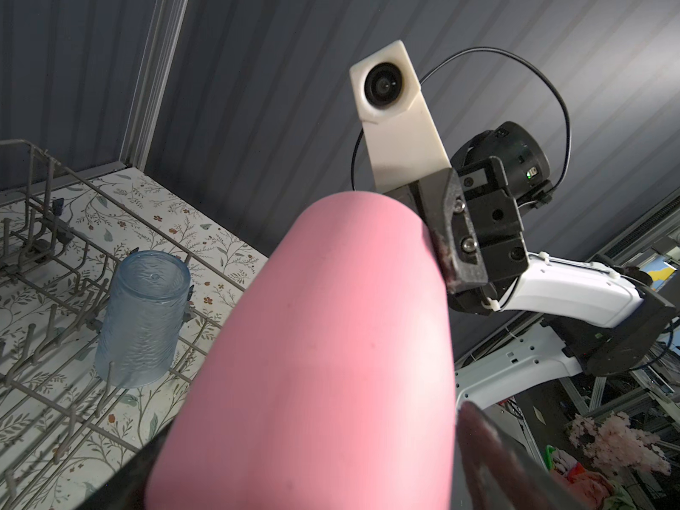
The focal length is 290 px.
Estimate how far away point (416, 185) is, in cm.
17.1
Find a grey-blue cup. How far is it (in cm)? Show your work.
Position in the image: (145, 318)
Edges: (118, 388), (168, 253)
Size in the image = √((168 - 118)² + (388 - 253)²) = 144 px
Real size ≈ 15.4 cm
Distance from the camera = focal length × real size / size in the image = 290 × 15.4 / 144 = 31.0 cm
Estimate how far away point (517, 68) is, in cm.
51.3
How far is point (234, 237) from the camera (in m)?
0.699
